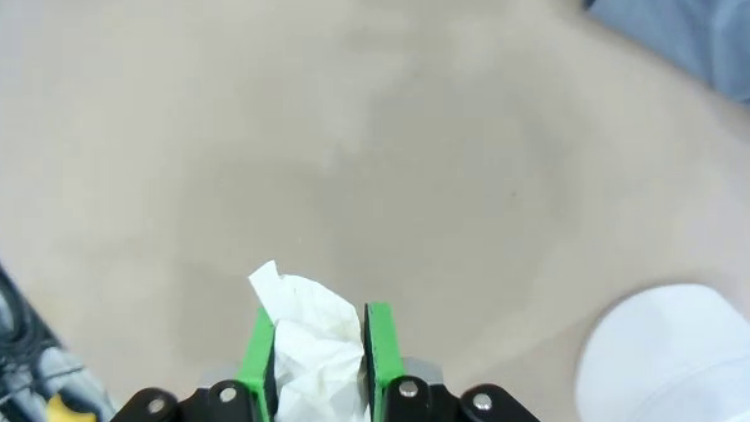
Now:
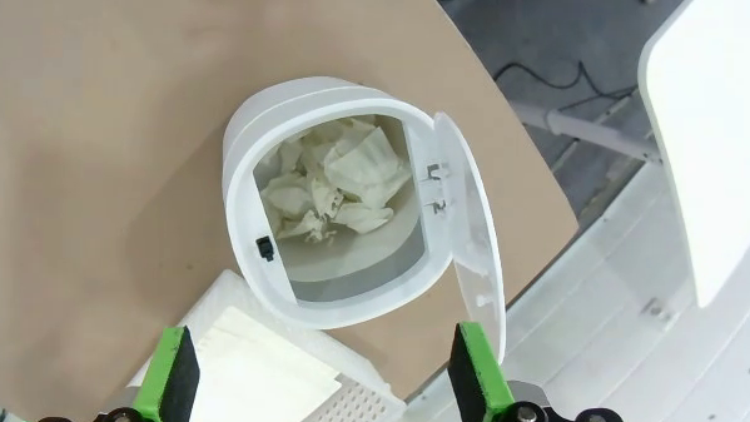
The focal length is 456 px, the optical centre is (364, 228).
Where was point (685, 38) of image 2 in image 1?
out of view
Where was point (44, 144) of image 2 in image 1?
[387, 281]
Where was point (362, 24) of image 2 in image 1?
[748, 237]
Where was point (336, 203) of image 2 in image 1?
hidden
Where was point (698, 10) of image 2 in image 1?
out of view
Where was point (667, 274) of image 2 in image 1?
out of view
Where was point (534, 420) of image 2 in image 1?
on the gripper
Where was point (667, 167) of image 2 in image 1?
out of view
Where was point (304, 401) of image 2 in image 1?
out of view
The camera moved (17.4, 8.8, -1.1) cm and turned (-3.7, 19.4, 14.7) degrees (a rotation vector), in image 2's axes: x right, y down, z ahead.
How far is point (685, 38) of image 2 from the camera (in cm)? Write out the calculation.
In image 1: out of view, so can't triangulate
Depth by eye ≈ 44.6 cm
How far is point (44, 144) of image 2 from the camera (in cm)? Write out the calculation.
In image 1: (387, 281)
Lens distortion: too large to triangulate
Depth by eye ≈ 28.9 cm
